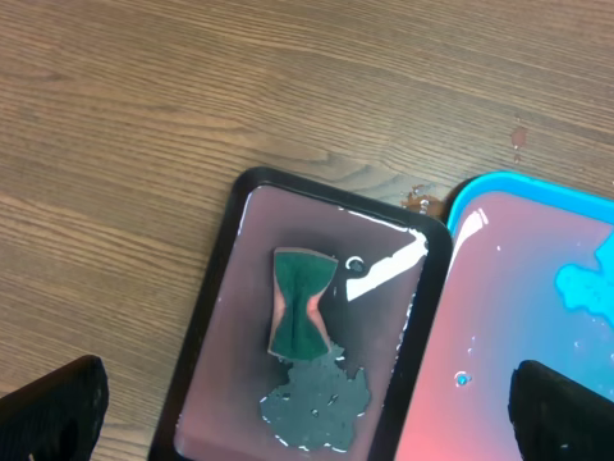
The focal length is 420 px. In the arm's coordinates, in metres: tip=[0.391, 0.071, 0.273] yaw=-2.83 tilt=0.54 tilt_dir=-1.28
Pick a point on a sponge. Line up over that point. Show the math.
Sponge: pixel (303, 301)
Going straight down, the gripper lands at: (303, 296)
Error right in the image ≈ 0.001 m
Error up in the image ≈ -0.004 m
Image right, in the arm's axes = (cos(yaw), sin(yaw)) = (cos(-2.83), sin(-2.83)) = (-0.952, -0.307)
Image up, in the arm's axes = (-sin(yaw), cos(yaw)) = (0.307, -0.952)
Move = error right × image right + error up × image up = 0.001 × (-0.952, -0.307) + (-0.004) × (0.307, -0.952) = (-0.002, 0.004) m
Target = tip + move = (0.391, 0.071) + (-0.002, 0.004) = (0.389, 0.075) m
Length of the move = √((-0.002)² + 0.004²) = 0.004 m
Lined up before the move (within 0.02 m)? 0.004 < 0.02, so yes
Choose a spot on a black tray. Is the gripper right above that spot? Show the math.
Black tray: pixel (218, 319)
Going straight down, the gripper lands at: (303, 296)
Error right in the image ≈ -0.075 m
Error up in the image ≈ -0.022 m
Image right, in the arm's axes = (cos(yaw), sin(yaw)) = (cos(-2.83), sin(-2.83)) = (-0.952, -0.307)
Image up, in the arm's axes = (-sin(yaw), cos(yaw)) = (0.307, -0.952)
Move = error right × image right + error up × image up = -0.075 × (-0.952, -0.307) + (-0.022) × (0.307, -0.952) = (0.065, 0.044) m
Target = tip + move = (0.391, 0.071) + (0.065, 0.044) = (0.456, 0.115) m
Length of the move = √(0.065² + 0.044²) = 0.078 m
Lined up (within 0.02 m)? 0.078 ≥ 0.02, so no
